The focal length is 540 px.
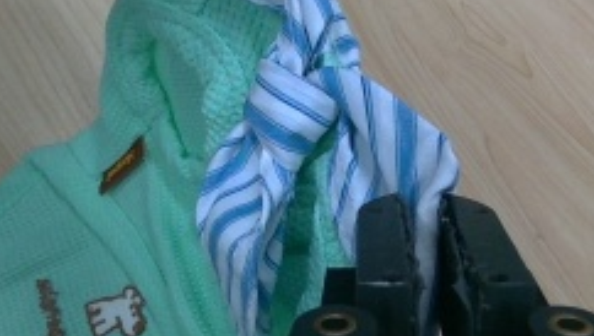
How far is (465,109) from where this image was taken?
0.905ft

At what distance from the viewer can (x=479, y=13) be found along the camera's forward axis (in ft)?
1.002

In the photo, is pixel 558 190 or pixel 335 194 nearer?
pixel 335 194

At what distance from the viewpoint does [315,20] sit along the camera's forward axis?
0.363 feet

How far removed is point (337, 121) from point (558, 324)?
0.055 meters

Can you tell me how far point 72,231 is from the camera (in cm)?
24.4

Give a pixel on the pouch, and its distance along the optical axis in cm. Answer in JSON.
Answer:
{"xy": [18, 280], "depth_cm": 23.4}

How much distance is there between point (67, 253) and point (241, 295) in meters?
0.165

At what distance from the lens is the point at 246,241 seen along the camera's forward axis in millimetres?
99

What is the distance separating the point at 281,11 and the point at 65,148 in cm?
17.8

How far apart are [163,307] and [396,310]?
0.572 feet

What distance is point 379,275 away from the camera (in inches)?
2.84

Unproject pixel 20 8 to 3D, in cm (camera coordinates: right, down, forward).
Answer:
(-13.6, -7.9, 29.6)

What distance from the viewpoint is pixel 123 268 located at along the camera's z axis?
0.236 meters

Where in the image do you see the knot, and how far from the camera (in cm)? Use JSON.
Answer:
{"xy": [290, 96], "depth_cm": 10.1}

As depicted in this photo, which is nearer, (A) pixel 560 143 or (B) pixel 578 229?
(B) pixel 578 229

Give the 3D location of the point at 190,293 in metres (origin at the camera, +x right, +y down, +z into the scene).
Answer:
(-0.042, 0.050, 0.219)

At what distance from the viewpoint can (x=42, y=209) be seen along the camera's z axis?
24.8cm

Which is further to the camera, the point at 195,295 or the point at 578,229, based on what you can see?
the point at 578,229
